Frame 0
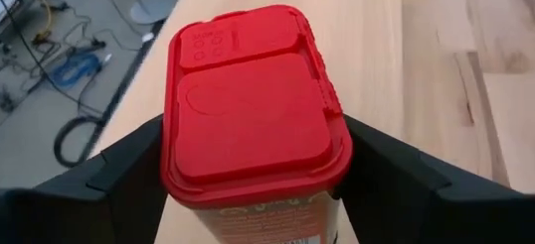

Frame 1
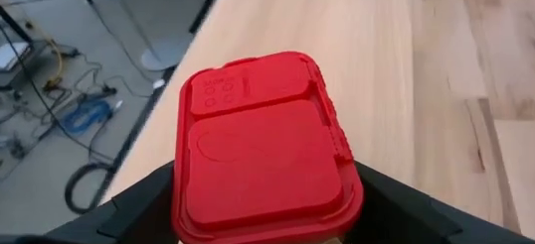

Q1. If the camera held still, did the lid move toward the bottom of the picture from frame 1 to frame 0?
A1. No

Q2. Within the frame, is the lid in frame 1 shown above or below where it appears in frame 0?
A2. Below

